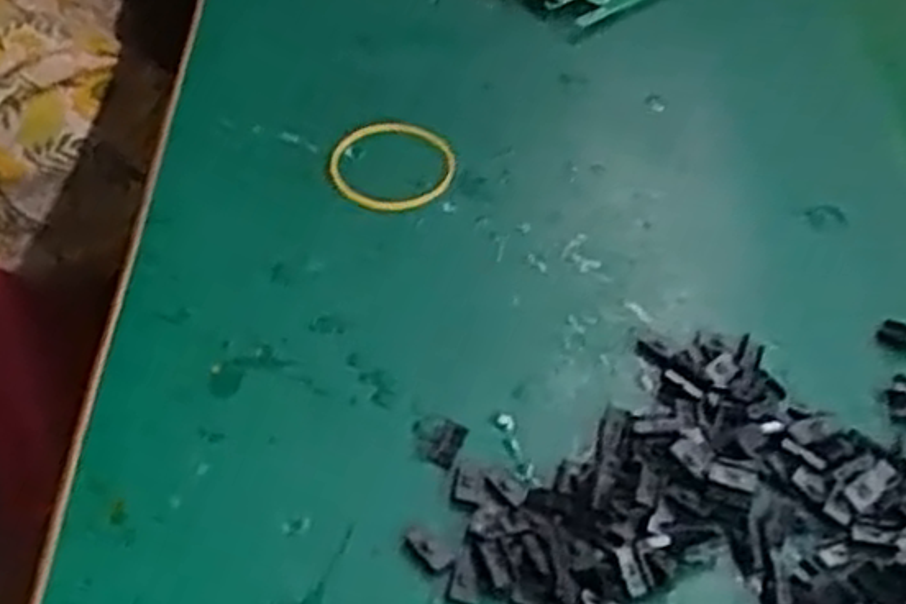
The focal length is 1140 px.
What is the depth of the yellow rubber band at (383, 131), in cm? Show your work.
Edge pixels: (326, 167), (457, 167)
Physical span ≈ 5.0 cm
Span in the image = 457 - 326 = 131 px
Depth = focal length × physical span / span in the image = 1140 × 5.0 / 131 = 43.5 cm
